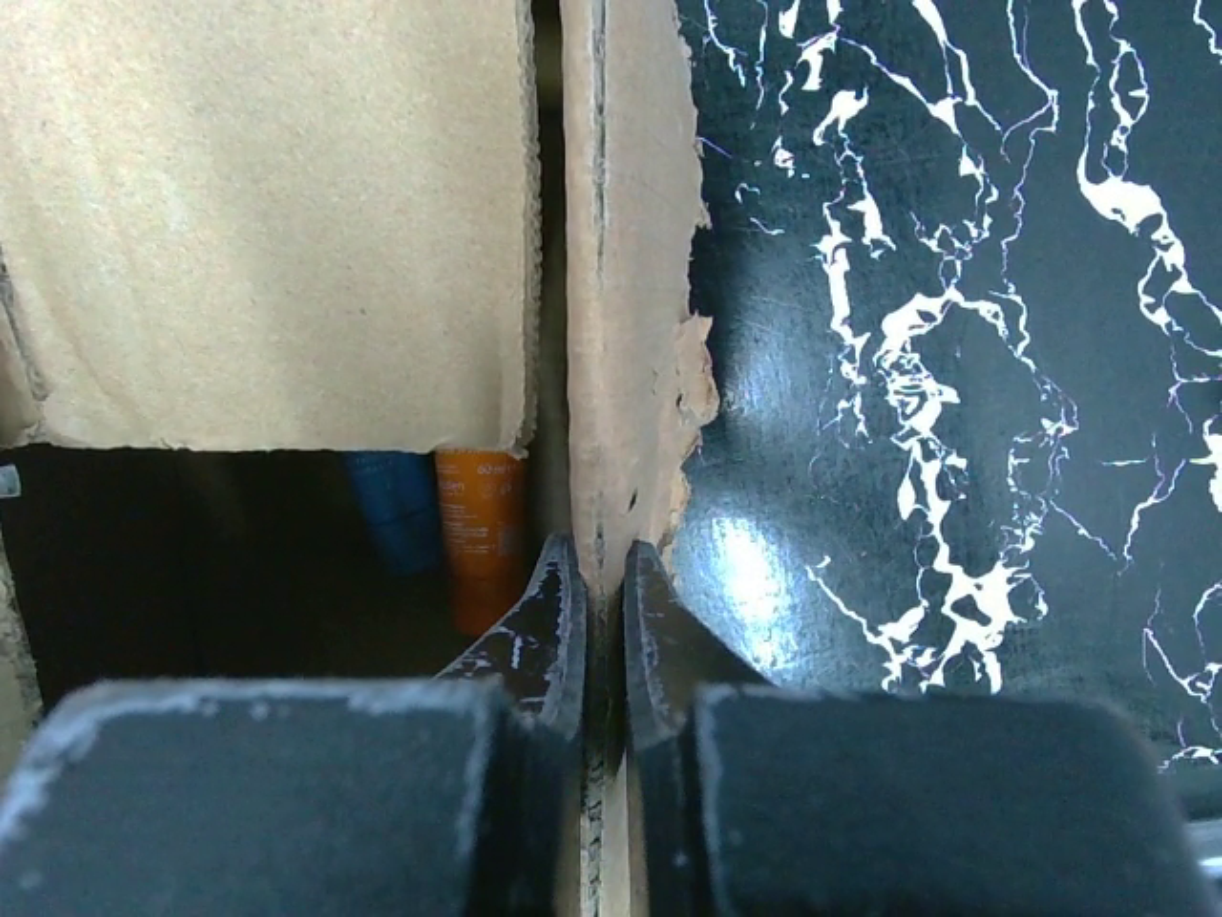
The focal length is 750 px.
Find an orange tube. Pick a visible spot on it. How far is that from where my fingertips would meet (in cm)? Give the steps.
Where the fingertips would meet: pixel (609, 564), depth ≈ 14.9 cm
Orange tube: pixel (482, 486), depth ≈ 26.0 cm
Forward = object depth − fingertip depth = 26.0 − 14.9 = 11.1 cm
Right of the fingertips ≈ -4.5 cm
Down from the fingertips ≈ -1.3 cm
Total distance = √(forward² + right² + down²) = √(11.1² + (-4.5)² + (-1.3)²) = 12.0 cm
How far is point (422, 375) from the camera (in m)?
0.121
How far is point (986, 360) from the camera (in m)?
0.276
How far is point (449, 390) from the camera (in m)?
0.122
